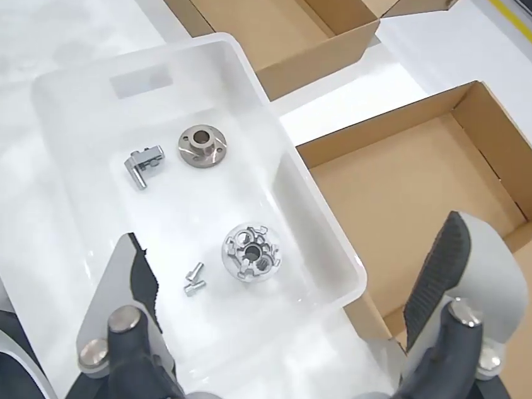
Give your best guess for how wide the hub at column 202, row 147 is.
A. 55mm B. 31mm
A

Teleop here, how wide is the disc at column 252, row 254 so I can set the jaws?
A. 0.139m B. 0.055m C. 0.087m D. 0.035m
B

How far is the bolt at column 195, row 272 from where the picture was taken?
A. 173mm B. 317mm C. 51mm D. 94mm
B

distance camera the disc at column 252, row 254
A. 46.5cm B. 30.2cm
B

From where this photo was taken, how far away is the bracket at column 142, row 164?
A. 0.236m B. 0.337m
B

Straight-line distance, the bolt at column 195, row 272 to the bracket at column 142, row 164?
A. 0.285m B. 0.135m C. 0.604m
B

